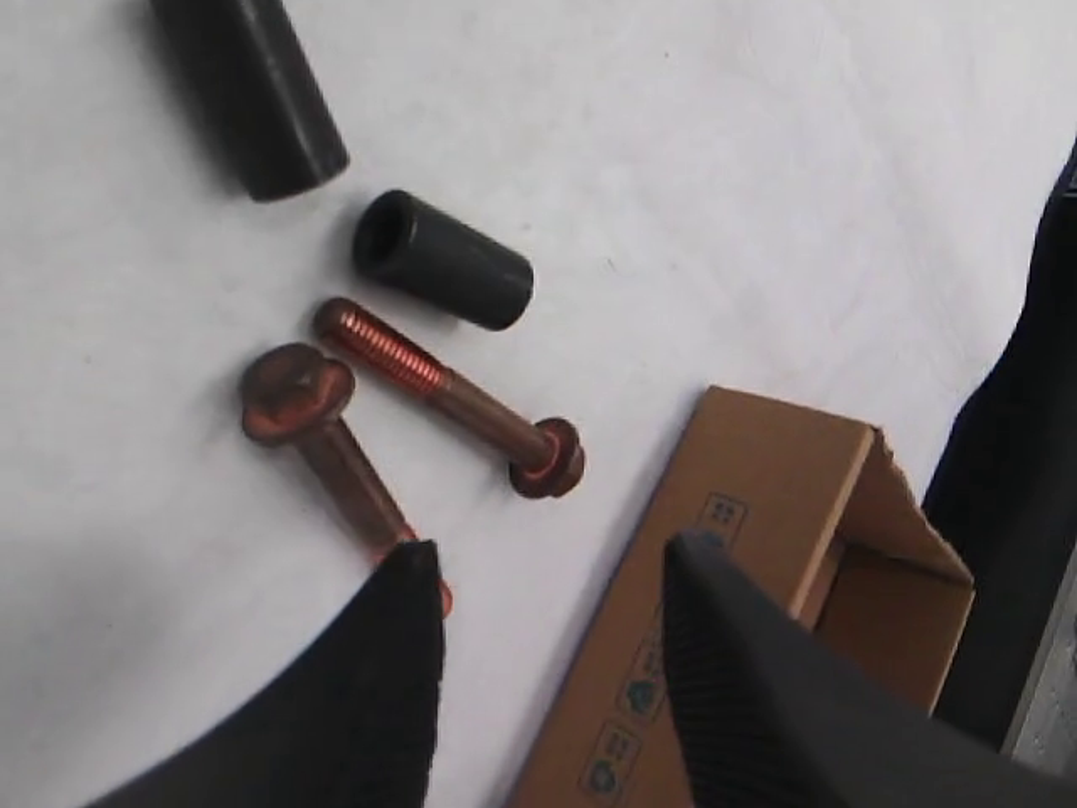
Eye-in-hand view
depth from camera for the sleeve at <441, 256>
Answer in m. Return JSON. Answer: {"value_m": 0.155}
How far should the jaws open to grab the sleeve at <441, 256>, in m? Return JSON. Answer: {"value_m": 0.017}
